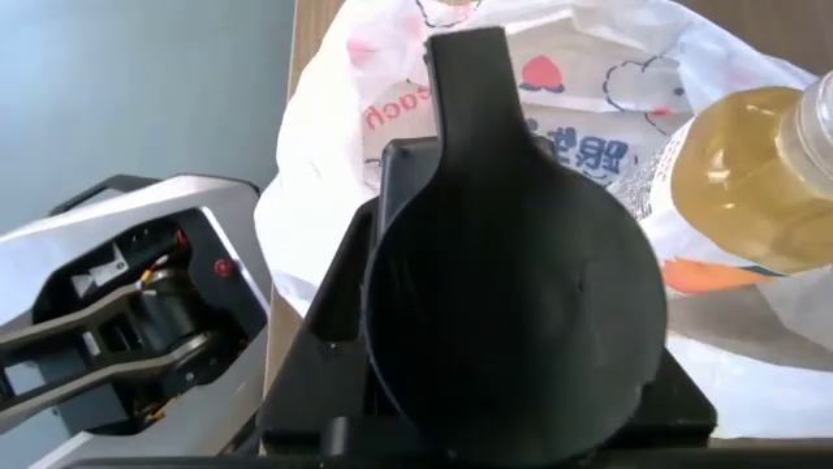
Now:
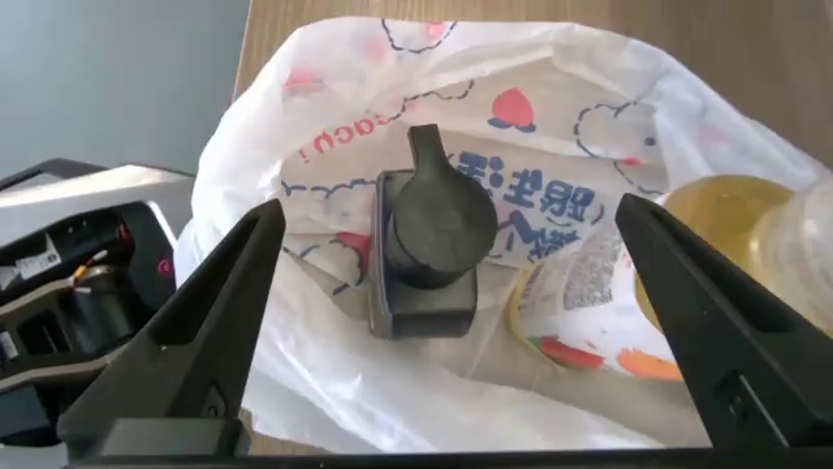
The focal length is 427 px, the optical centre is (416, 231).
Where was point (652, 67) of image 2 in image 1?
[673, 21]
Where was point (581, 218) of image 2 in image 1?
[616, 169]
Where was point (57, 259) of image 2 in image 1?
[125, 266]
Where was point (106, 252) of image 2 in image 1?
[166, 256]
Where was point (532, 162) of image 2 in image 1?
[565, 120]
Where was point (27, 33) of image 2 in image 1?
[84, 65]
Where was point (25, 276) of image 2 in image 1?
[99, 283]
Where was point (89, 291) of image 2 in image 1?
[154, 293]
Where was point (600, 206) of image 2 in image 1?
[634, 156]
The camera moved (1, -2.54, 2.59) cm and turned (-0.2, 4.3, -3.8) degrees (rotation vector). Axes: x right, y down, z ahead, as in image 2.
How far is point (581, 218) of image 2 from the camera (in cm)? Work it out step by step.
Match in image 1: (616, 169)
Lens distortion: small
Corrected for the turn = (616, 169) rotated by (0.2, -4.3, 3.8) degrees = (582, 181)
Disparity in y = 181 - 218 = -37 px
Pixels from centre = 181 - 231 = -50 px
Depth = (focal length * move down - pixels from centre * move ahead) / disparity = (427 * (-2.54) - (-50) * 2.59) / (-37) = (-1084.58 - (-129.5)) / (-37) = -955.08 / (-37) = 25.8 cm
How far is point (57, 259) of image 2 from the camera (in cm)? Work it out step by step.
Match in image 1: (125, 266)
Lens distortion: small
Corrected for the turn = (125, 266) rotated by (0.2, -4.3, 3.8) degrees = (74, 245)
Disparity in x = 74 - 57 = 17 px
Pixels from centre = 74 - 416 = -342 px
Depth = (focal length * move right - pixels from centre * move ahead) / disparity = (427 * 1 - (-342) * 2.59) / 17 = (427 - (-885.78)) / 17 = 1312.78 / 17 = 77.2 cm
